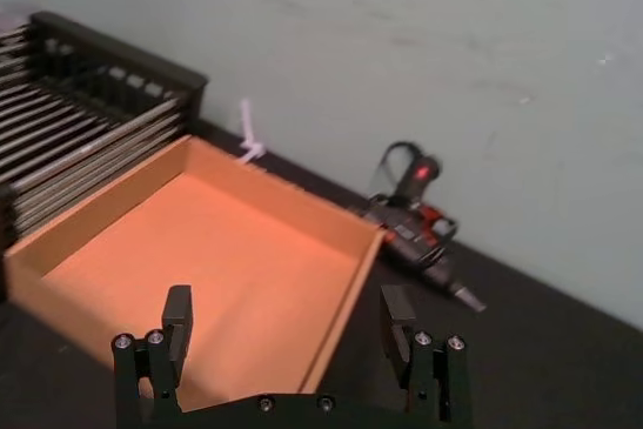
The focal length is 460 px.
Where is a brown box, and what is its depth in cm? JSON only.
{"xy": [273, 260], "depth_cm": 38.1}
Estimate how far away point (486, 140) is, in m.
0.424
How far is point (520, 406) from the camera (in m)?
0.316
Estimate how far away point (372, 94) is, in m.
0.454
